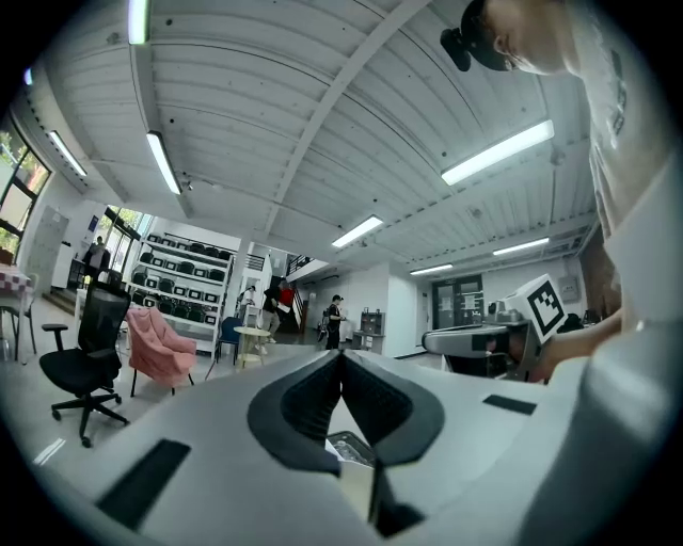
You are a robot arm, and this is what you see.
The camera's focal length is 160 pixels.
Input: how far is it the spot at pixel (404, 196) to the spot at pixel (205, 301)
(in meters) Digits only.
Output: 3.87
Input: Depth reading at the spot at pixel (352, 301), in meters? Digits only.
Output: 5.25
Input: is the spot at pixel (224, 188) behind the spot at pixel (272, 349) depth-wise
Output: No.
Input: So how far away from us is the spot at pixel (205, 301) in this picture, in meters? Digits only.
Output: 2.48
Input: Which is the more distant of the spot at pixel (322, 218) and the spot at pixel (240, 187)?
Output: spot at pixel (322, 218)
Input: How far is the spot at pixel (404, 196) from me, looking through this camera, in meters? Digits only.
Output: 2.18
